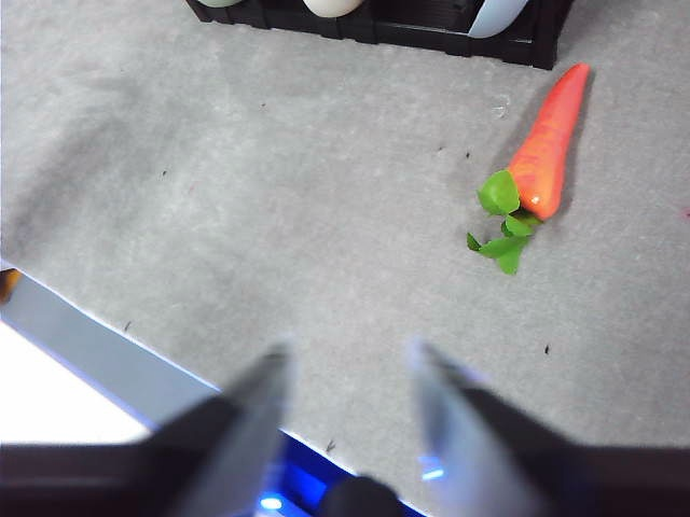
wrist-cam gripper alignment to the carrot seen at (537, 166): 0.128 m right / 0.009 m up
the carrot seen at (537, 166) forward separation from fingertips along the tool axis: 0.223 m
